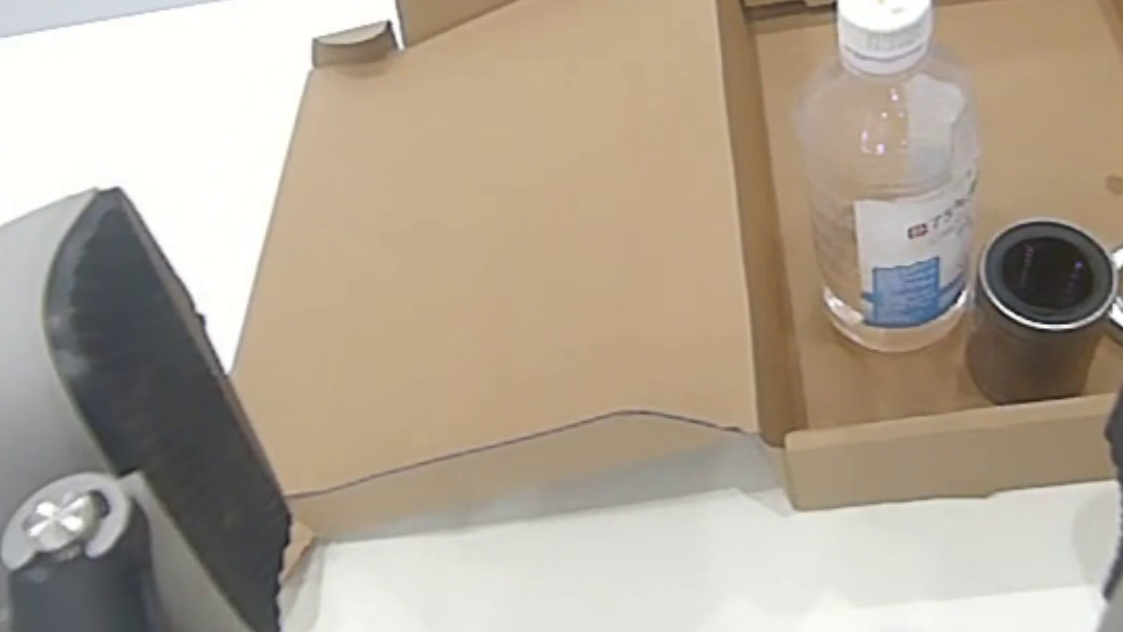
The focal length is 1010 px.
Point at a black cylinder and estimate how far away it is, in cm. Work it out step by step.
Pixel: (1042, 308)
Endpoints: (974, 303), (1100, 324)
Size in the image = sqrt((1100 - 974)^2 + (324 - 303)^2) = 128 px
Actual size: about 4.4 cm
Depth = focal length * actual size / size in the image = 1010 * 4.4 / 128 = 34.7 cm
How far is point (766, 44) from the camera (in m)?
0.572
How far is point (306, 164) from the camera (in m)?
0.575
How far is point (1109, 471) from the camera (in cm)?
39.2
